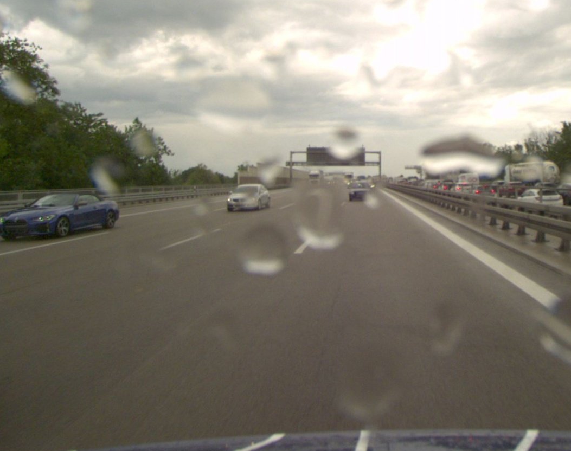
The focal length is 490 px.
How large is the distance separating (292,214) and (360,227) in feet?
26.3

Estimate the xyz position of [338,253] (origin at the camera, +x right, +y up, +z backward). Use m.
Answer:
(1.30, -0.61, -11.14)

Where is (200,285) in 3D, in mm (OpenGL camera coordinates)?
(-1300, -967, -8644)

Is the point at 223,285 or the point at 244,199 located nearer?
the point at 223,285

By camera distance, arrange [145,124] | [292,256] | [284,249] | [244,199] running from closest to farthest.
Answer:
[292,256]
[284,249]
[244,199]
[145,124]

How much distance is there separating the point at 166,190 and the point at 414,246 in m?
40.0

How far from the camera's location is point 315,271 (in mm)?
9130

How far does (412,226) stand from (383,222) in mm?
2171

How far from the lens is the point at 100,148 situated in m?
44.8

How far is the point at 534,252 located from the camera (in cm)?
916

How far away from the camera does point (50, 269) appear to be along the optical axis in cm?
1113

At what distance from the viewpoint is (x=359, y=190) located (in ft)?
115

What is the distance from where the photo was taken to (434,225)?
16.0 m

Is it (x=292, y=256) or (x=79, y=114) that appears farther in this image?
(x=79, y=114)

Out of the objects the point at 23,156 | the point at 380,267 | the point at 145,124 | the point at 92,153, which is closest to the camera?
the point at 380,267

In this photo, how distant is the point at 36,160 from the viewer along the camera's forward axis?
1407 inches

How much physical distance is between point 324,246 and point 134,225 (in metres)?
11.4

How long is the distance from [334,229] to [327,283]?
837cm

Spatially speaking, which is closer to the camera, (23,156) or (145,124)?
(23,156)

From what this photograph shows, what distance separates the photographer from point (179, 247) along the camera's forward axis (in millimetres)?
13744

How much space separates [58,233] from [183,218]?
324 inches

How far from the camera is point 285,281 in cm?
845

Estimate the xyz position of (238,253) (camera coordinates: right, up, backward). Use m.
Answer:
(-0.97, -0.64, -12.08)
